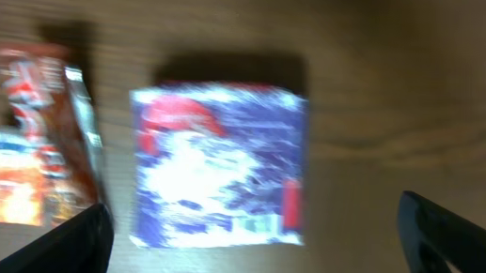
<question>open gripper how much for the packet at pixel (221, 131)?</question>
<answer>11.8 centimeters</answer>
